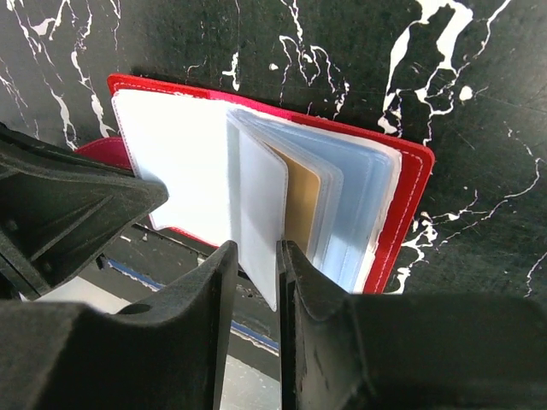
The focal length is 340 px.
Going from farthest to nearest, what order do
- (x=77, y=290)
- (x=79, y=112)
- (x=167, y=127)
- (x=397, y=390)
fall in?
(x=77, y=290)
(x=79, y=112)
(x=167, y=127)
(x=397, y=390)

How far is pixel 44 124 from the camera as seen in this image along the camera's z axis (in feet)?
0.762

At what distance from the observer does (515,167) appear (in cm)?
11.9

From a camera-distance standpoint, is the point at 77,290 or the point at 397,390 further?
the point at 77,290

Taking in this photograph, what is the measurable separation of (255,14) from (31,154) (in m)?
0.110

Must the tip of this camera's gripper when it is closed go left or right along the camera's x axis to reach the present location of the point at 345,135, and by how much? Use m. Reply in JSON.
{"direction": "right", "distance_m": 0.037}

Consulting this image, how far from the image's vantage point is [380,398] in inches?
1.27

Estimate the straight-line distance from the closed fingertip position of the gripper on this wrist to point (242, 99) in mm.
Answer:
65

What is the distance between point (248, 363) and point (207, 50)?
26.6 cm

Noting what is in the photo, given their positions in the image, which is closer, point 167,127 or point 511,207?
point 511,207

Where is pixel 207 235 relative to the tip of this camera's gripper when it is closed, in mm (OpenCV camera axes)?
(-33, 0, 60)

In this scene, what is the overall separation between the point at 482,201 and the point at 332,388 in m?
0.113

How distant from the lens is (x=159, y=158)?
183 millimetres

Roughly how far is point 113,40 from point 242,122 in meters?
0.081

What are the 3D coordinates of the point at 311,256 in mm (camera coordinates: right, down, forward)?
(18, 23, 163)

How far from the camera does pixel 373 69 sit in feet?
0.399

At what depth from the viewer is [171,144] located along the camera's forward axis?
0.175 meters

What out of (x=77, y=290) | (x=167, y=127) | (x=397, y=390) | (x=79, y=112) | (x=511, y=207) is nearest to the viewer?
(x=397, y=390)

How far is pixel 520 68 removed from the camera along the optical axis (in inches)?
4.06

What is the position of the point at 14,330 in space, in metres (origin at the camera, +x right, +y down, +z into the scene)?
(-0.025, 0.012, 0.031)

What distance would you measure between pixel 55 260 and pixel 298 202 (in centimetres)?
12.4

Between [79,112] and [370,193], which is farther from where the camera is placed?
[79,112]

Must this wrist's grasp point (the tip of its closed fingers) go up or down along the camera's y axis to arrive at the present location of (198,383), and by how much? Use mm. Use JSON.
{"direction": "down", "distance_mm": 20}

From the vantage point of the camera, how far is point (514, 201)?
12.6 centimetres

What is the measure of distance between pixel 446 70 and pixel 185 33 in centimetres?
10.7

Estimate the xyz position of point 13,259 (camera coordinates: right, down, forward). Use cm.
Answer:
(-11.0, 2.1, 14.0)

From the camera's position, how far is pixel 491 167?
0.123 m
